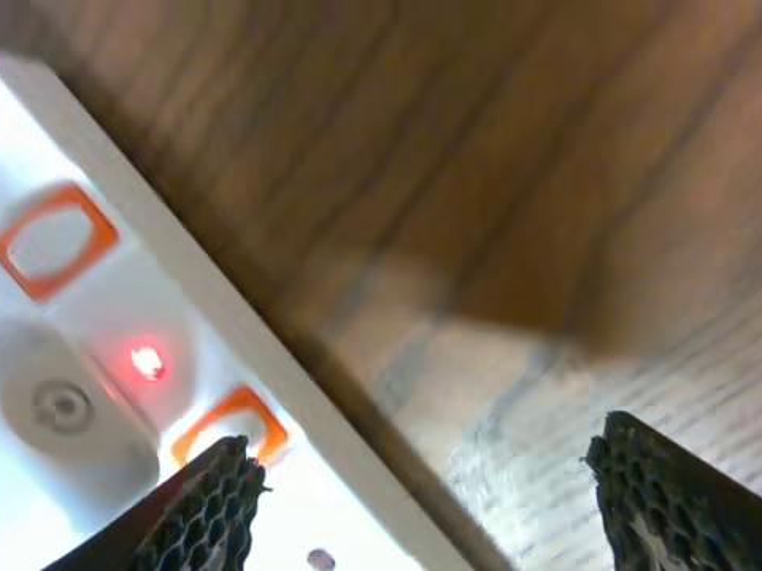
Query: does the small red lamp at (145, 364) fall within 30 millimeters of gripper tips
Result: no
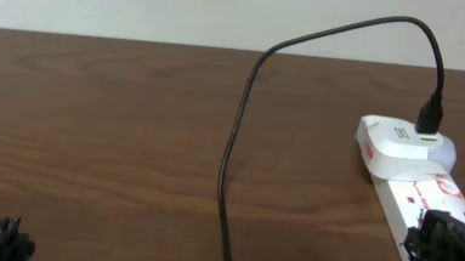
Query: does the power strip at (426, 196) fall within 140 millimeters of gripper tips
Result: no
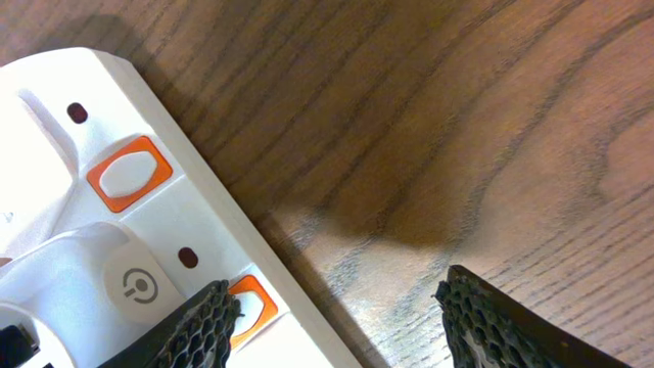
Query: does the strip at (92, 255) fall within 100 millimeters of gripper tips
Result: yes
